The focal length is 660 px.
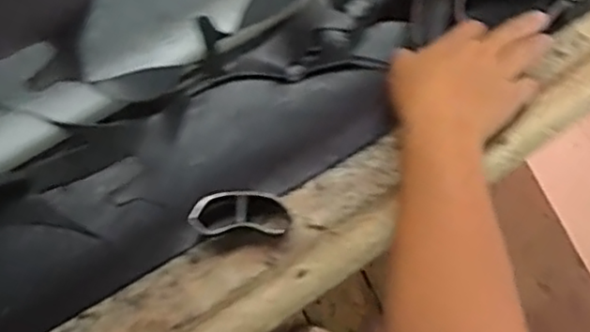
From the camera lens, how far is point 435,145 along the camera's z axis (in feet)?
1.553

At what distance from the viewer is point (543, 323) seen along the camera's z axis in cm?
147.6

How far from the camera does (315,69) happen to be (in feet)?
2.020

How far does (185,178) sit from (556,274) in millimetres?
1185

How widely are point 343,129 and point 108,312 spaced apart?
24.7 cm

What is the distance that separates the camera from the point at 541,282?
151.7cm

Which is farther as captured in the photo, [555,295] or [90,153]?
[555,295]

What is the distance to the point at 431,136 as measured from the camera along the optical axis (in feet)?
1.564

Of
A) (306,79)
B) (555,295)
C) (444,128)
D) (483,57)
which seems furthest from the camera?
(555,295)

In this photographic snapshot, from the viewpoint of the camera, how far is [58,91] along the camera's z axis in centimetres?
54.2

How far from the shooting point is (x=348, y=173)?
57.0 cm

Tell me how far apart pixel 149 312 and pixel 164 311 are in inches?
0.47

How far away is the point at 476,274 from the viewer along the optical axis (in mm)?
424

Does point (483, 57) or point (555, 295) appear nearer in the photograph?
point (483, 57)

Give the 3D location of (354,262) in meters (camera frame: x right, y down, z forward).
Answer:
(0.045, 0.074, 0.508)

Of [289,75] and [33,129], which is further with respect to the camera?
[289,75]

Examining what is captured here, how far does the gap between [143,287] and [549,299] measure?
119.2 centimetres

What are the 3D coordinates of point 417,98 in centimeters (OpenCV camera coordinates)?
(9.2, -5.0, 49.9)

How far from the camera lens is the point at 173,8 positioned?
574mm

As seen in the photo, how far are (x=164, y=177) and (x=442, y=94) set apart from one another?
0.783 feet

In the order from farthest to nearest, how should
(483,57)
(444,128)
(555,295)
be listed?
1. (555,295)
2. (483,57)
3. (444,128)

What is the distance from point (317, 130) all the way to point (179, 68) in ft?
0.431

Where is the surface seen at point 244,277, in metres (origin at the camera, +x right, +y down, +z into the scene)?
(-0.041, 0.091, 0.536)
